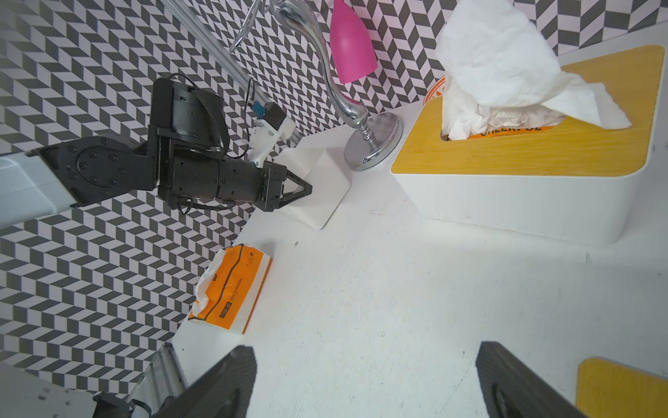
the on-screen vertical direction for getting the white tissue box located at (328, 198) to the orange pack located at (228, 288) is down
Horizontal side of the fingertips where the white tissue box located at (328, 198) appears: left
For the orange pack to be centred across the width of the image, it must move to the right.
